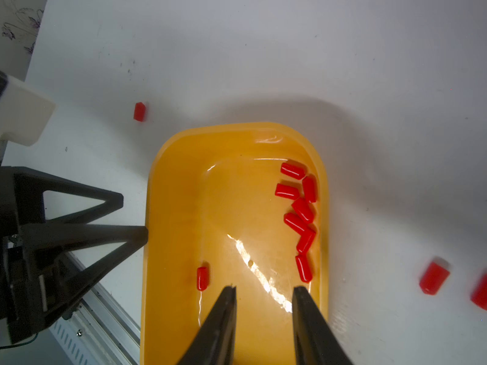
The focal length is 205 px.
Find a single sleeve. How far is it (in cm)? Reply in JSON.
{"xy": [139, 111], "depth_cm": 28.0}
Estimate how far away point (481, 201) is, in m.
0.157
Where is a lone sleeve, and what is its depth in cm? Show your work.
Location: (201, 277)
Endpoints: (202, 266), (202, 290)
Apparent size = 290 - 266 = 24 px
Real size ≈ 2.6 cm
Depth = focal length · real size / apparent size = 205 · 2.6 / 24 = 22.2 cm
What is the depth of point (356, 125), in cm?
18.9
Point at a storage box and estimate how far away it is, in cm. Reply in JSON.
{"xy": [152, 188], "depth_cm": 19.2}
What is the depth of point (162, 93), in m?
0.270
